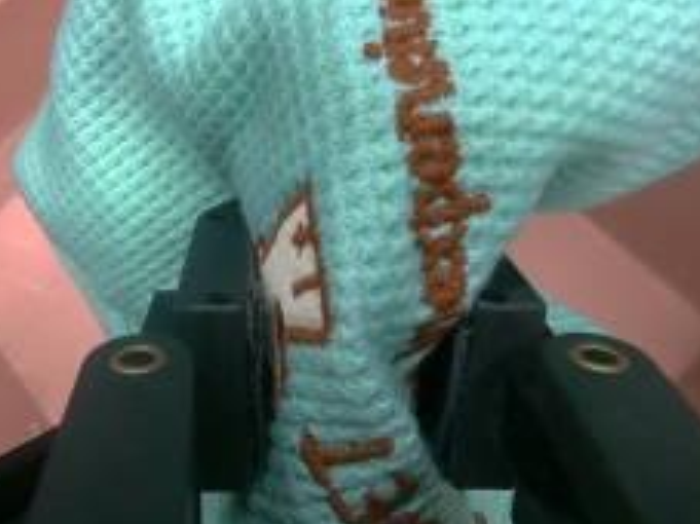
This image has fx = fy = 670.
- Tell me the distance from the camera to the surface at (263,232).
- 8.5 cm.
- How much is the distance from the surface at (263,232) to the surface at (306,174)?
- 1.2 cm.
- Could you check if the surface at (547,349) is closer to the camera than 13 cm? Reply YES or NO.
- YES.
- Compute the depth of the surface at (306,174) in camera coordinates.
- 7.8 cm.
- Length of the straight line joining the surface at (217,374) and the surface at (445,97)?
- 4.1 cm.
